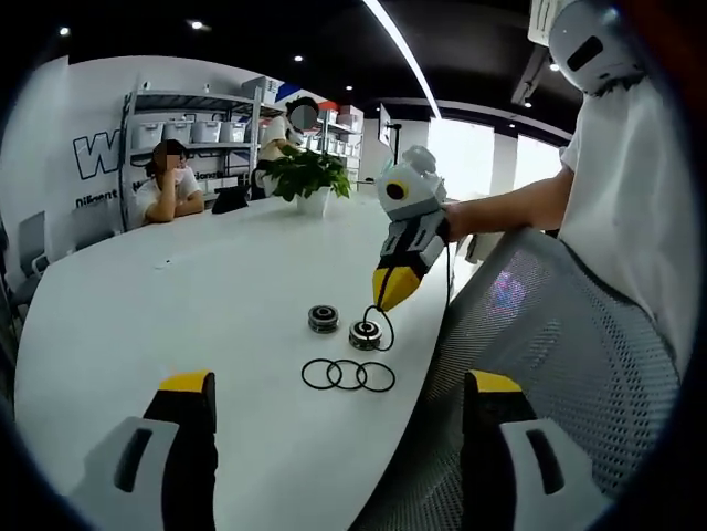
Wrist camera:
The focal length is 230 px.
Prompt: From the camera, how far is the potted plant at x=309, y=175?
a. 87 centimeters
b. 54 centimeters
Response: a. 87 centimeters

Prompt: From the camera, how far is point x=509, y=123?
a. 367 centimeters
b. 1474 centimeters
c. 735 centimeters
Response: a. 367 centimeters

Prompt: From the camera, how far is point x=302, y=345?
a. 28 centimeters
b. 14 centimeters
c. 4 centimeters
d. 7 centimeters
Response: a. 28 centimeters

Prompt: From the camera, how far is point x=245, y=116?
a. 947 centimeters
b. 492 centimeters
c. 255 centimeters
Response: c. 255 centimeters

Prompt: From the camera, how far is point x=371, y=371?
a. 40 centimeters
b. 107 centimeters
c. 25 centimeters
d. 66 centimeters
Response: c. 25 centimeters

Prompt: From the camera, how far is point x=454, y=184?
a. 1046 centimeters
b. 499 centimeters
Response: b. 499 centimeters

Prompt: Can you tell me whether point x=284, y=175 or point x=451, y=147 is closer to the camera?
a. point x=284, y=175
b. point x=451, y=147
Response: a. point x=284, y=175

